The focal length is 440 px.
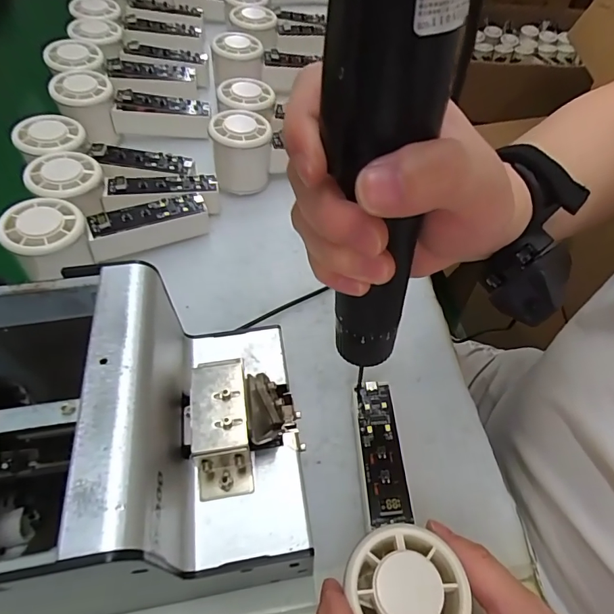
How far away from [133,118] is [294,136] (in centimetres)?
39.7

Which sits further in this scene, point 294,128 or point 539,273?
point 539,273

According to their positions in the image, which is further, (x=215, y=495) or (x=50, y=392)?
(x=50, y=392)

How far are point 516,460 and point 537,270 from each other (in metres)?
0.146

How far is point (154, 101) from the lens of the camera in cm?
47.6

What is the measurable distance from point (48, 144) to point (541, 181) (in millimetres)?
388

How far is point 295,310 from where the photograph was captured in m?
0.355

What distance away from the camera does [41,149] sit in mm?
389

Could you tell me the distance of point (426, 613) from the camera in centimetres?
18.7

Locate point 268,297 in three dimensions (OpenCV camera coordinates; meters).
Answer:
(-0.032, -0.008, 0.369)

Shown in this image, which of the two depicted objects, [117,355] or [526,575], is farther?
[526,575]

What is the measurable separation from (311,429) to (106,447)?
0.554 feet

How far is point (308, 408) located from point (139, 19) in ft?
1.855

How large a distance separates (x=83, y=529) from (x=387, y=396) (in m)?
0.190

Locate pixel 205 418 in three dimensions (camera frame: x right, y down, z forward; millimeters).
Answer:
(-46, 51, 202)

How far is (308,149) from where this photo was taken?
0.146 metres

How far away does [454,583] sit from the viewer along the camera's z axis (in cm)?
19.7

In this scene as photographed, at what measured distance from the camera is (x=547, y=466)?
263 millimetres

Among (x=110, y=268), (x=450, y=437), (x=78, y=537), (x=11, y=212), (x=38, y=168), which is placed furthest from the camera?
(x=38, y=168)

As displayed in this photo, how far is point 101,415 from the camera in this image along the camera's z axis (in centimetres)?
15.9

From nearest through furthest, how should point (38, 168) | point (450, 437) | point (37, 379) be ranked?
point (37, 379) → point (450, 437) → point (38, 168)

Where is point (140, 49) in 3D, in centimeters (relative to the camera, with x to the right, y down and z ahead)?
(-19.6, -30.5, 54.5)

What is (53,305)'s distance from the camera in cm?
21.0
